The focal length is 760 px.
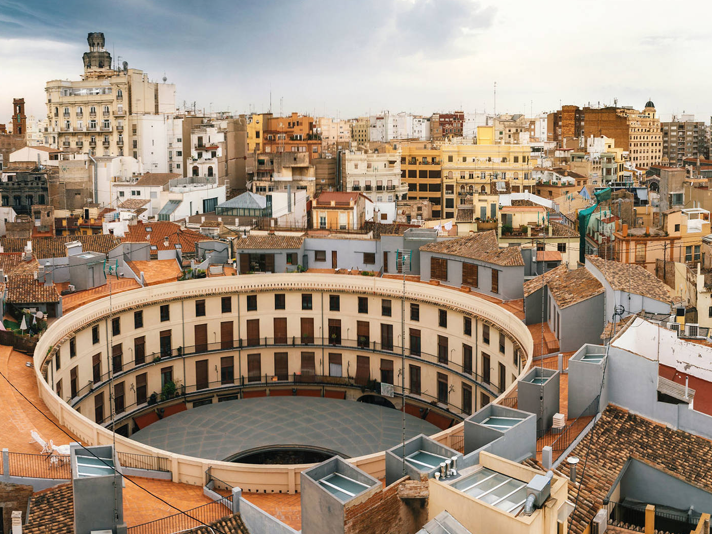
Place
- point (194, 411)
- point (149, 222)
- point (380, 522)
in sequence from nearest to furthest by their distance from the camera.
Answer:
point (380, 522) < point (194, 411) < point (149, 222)

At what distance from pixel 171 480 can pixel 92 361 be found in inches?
636

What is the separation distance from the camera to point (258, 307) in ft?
142

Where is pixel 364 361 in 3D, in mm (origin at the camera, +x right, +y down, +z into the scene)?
(469, 5323, 43544)

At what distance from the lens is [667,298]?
2887 centimetres

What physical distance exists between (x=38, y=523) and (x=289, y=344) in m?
25.2

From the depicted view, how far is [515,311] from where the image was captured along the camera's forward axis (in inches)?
1443

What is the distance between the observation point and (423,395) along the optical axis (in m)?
42.0

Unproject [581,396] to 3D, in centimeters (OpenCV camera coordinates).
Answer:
(685, 394, 2328)

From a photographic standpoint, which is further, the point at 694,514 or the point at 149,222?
the point at 149,222

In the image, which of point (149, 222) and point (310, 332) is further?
point (149, 222)

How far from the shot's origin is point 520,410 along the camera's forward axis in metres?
21.5

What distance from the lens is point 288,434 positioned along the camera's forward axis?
122 feet

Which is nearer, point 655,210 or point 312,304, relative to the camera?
point 312,304

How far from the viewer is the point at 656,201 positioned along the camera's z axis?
68.1 m

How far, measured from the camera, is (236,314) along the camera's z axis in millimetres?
42944

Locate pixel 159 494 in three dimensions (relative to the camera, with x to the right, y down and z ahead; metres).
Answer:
(-5.46, 6.32, 21.56)

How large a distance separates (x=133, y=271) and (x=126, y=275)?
51cm

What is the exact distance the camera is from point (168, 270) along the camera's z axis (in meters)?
45.0

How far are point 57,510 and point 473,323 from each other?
76.4ft

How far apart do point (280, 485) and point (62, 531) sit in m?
5.98

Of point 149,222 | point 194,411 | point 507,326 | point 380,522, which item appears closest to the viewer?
point 380,522

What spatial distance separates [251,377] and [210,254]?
27.9ft
